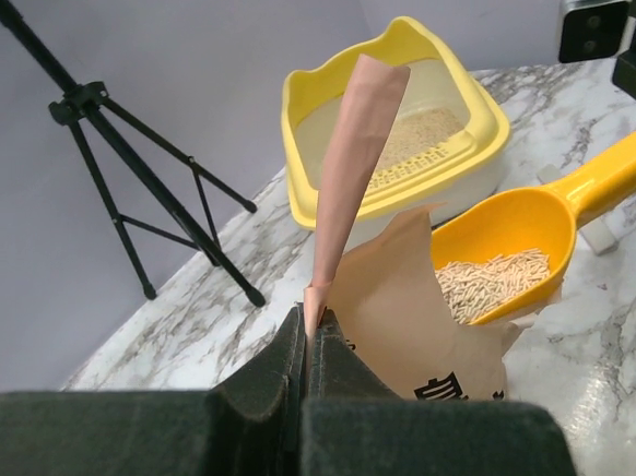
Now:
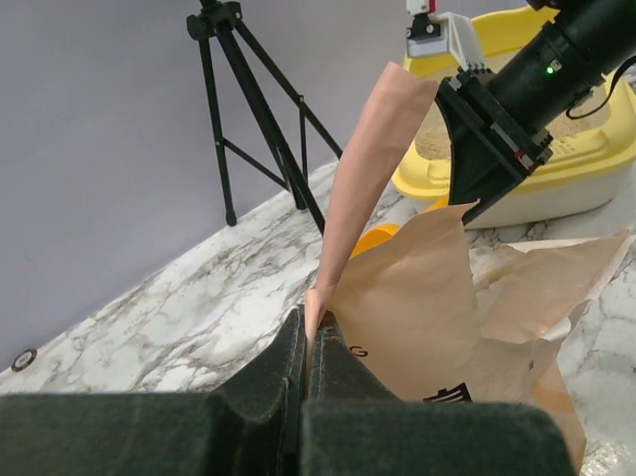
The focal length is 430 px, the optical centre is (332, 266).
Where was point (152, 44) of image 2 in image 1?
[22, 137]
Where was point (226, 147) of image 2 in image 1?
[126, 223]
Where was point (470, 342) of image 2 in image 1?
moved
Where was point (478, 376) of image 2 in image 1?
moved
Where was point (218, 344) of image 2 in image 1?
hidden
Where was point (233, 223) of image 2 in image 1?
[153, 296]
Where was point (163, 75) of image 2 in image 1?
[41, 166]
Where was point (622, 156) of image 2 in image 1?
[490, 149]
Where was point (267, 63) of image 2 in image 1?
[147, 133]
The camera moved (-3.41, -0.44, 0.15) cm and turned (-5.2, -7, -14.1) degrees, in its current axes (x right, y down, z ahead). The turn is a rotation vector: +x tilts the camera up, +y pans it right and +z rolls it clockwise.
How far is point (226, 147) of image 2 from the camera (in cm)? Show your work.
Same point in image 1: (126, 223)
Lens distortion: small
Corrected for the turn = (126, 223) rotated by (5.2, 7, 14.1) degrees = (204, 145)
Shift in x = 204 - 226 = -22 px
Pixels from centre = 204 - 332 = -128 px
Depth = (focal length · move right - pixels from centre · move ahead) / shift = (430 · (-3.41) - (-128) · 0.15) / (-22) = (-1466.3 - (-19.2)) / (-22) = -1447.1 / (-22) = 65.8 cm
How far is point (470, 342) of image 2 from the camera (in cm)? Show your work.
Same point in image 1: it moved, so can't triangulate
Estimated depth ≈ 16.9 cm
